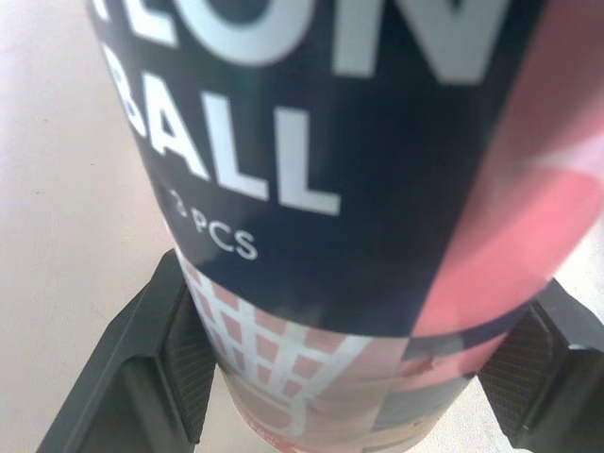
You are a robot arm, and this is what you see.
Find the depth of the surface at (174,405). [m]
I'd estimate 0.061 m.
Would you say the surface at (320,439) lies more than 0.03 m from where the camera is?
Yes.
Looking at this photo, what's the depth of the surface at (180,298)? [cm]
It's about 6.3 cm away.
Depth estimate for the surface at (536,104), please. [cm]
3.7 cm.
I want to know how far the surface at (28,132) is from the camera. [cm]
The camera is 12.9 cm from the surface at (28,132).
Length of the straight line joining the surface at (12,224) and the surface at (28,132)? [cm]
I'd say 3.6 cm.
